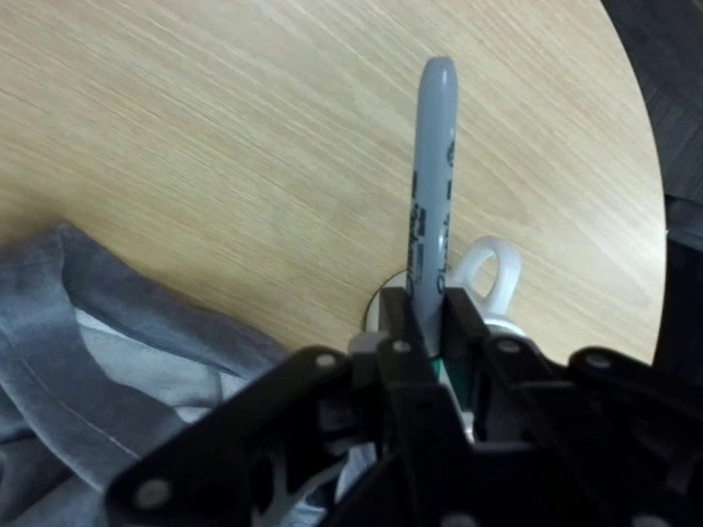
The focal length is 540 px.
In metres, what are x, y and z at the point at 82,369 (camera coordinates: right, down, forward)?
(-0.188, 0.074, 0.365)

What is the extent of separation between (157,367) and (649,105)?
4.819 feet

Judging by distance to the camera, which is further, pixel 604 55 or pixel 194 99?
pixel 604 55

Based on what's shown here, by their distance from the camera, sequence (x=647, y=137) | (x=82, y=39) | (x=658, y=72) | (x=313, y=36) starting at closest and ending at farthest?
(x=82, y=39) → (x=313, y=36) → (x=647, y=137) → (x=658, y=72)

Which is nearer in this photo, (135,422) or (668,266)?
(135,422)

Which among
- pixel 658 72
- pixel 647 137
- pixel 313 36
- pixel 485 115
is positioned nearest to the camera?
pixel 313 36

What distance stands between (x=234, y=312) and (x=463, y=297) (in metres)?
0.286

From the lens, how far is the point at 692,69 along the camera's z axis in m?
1.431

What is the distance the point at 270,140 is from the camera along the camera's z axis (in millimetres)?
384

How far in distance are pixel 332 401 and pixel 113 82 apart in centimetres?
31.1

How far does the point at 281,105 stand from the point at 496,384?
1.003ft

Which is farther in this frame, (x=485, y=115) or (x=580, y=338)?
(x=580, y=338)

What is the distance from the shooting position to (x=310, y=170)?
0.399 metres

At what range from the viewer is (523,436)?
10.4 centimetres

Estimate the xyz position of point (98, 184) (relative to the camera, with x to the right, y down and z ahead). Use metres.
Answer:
(-0.173, -0.054, 0.359)

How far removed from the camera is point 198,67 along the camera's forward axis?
0.356 metres

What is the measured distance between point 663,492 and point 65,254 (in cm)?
36.5

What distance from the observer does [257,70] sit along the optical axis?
0.368 meters

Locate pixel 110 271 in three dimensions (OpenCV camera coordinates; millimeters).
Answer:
(-169, 5, 369)

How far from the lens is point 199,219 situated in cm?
38.6

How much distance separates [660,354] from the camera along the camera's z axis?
3.144 feet

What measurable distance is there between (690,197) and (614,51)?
1.331 m

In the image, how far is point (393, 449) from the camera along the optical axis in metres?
0.092
